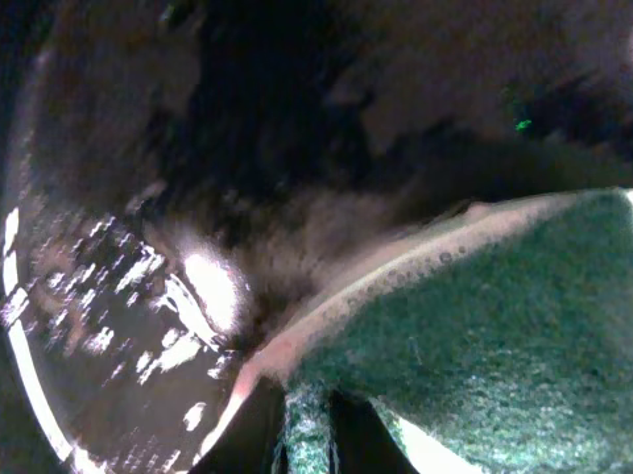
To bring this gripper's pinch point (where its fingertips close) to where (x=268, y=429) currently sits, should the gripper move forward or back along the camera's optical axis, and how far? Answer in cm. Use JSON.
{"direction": "back", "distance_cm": 2.9}

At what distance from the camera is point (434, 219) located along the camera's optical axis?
0.11m

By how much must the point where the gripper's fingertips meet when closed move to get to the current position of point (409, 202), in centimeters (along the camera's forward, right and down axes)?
(0.7, 2.6, -4.2)

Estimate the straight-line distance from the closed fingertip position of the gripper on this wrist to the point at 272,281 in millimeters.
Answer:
26

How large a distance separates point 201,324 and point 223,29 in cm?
6.6

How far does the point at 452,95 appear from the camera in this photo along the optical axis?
0.293 ft

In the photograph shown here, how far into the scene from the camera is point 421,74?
87 millimetres

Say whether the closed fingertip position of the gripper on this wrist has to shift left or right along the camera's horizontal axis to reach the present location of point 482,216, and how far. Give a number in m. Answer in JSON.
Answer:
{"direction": "right", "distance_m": 0.044}

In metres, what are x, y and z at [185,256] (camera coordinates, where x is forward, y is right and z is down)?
(0.096, -0.030, 0.004)

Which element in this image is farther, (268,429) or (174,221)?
(174,221)

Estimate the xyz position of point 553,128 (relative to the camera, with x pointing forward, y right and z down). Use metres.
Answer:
(0.095, 0.052, -0.024)

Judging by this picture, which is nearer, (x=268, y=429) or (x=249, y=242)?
(x=268, y=429)

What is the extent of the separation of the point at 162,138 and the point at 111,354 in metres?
0.06

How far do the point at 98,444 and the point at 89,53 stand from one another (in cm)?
10.1

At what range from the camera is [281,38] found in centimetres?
8.0

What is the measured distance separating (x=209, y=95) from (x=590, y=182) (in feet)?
0.30

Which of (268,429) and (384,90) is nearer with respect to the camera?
(268,429)

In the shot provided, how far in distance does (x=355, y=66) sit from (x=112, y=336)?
83 mm

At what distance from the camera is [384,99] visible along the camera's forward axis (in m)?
0.09

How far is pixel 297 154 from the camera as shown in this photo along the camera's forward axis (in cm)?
9.0

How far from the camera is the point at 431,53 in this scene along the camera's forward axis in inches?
3.36

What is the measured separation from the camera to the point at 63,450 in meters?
0.11

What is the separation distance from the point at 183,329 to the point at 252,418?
4.3cm

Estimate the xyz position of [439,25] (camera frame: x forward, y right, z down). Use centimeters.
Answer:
(8.3, 2.4, -4.1)

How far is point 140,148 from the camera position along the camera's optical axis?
3.34 inches
